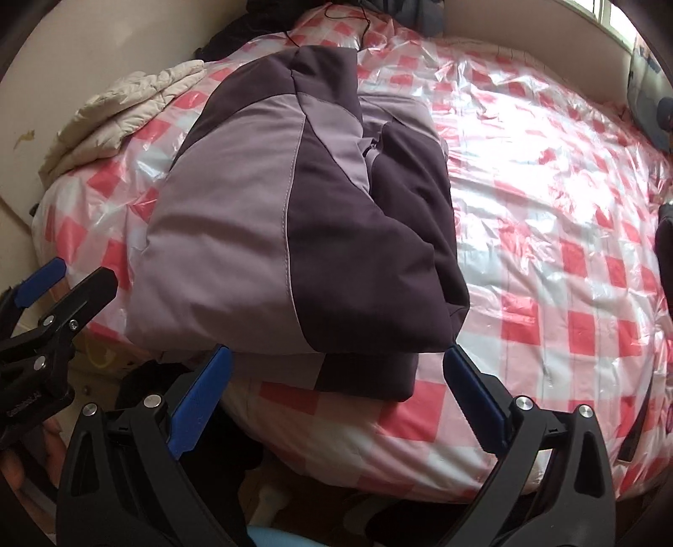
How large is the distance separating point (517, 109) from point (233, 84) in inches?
26.89

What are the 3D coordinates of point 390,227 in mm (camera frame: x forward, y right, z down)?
(157, 35, -28)

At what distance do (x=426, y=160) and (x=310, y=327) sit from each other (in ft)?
0.700

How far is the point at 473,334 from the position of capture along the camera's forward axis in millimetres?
269

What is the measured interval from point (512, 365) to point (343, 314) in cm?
24.6

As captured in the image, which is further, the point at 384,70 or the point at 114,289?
the point at 384,70

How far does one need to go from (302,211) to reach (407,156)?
0.483 feet

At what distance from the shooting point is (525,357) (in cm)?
24.6

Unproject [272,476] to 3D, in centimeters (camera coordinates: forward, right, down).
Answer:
(61.1, -18.9, 63.2)

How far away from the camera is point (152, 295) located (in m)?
0.184

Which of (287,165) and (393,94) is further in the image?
(393,94)

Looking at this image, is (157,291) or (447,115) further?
(447,115)

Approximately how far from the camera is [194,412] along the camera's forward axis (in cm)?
7.1

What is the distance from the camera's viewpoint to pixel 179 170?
23.4cm

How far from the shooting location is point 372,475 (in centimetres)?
22.5

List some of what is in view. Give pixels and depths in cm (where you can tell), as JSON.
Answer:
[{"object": "jacket", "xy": [294, 210], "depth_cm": 16.6}, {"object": "checked sheet", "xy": [568, 252]}]

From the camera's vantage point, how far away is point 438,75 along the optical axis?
1.799 ft

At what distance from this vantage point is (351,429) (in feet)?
0.774
